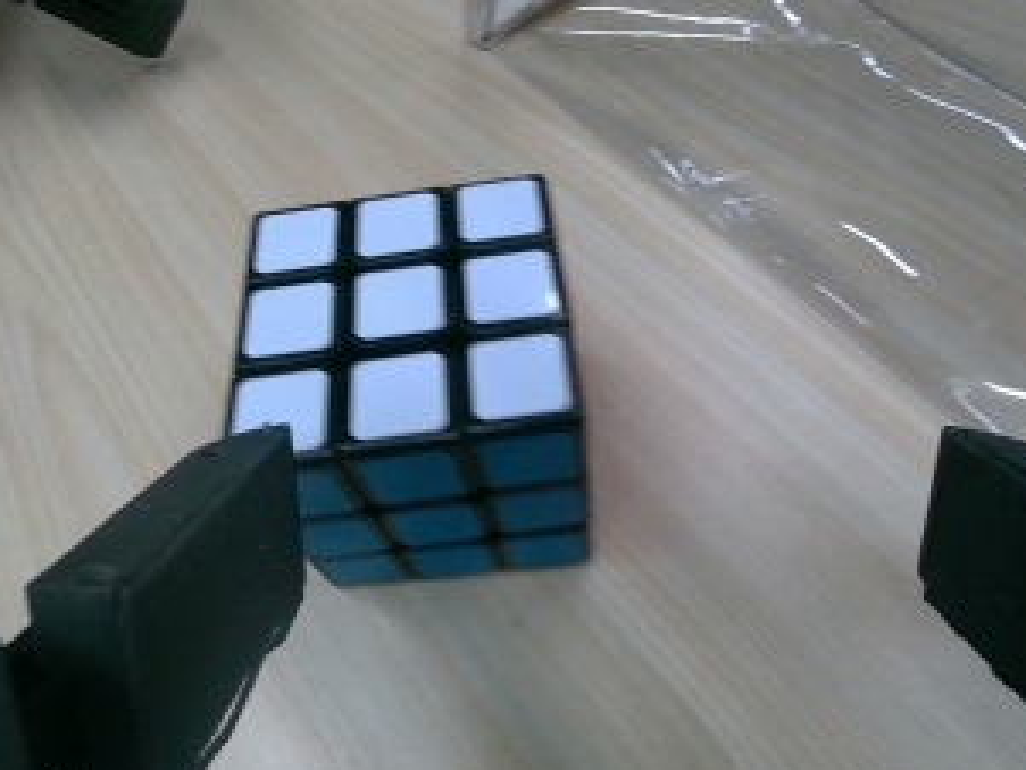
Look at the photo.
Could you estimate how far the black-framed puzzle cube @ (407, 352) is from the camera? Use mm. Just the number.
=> 118
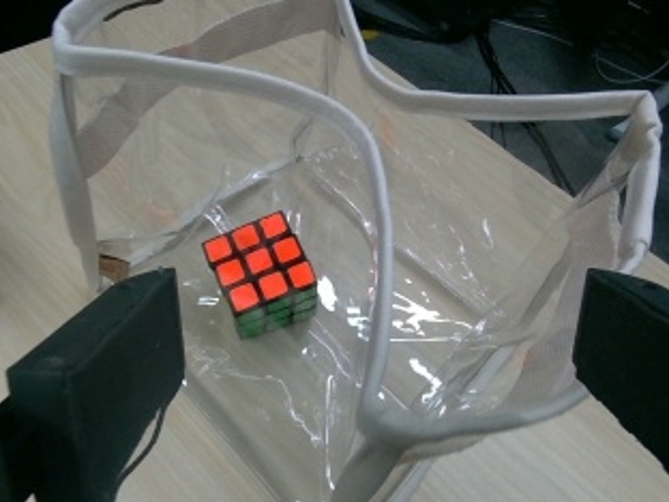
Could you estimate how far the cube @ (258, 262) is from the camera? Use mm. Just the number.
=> 288
